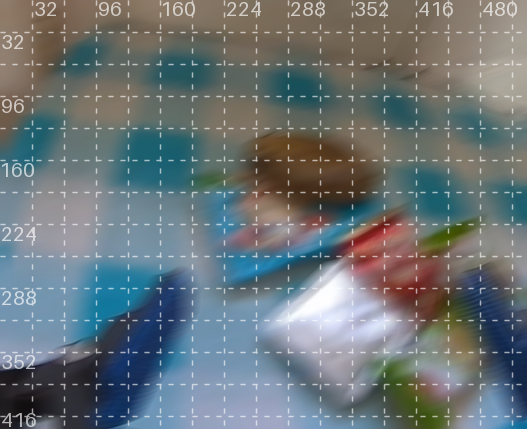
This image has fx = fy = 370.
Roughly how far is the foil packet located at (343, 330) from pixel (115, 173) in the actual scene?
17.4 cm
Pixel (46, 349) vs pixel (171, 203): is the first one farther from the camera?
no
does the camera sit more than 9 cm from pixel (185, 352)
yes
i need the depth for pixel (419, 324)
20.3 cm
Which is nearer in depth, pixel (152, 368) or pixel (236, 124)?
pixel (152, 368)
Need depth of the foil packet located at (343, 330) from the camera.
19.1 cm
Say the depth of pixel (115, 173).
23.5 cm
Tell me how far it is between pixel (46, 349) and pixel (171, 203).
12.0 cm
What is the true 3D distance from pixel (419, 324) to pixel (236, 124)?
19.9 cm
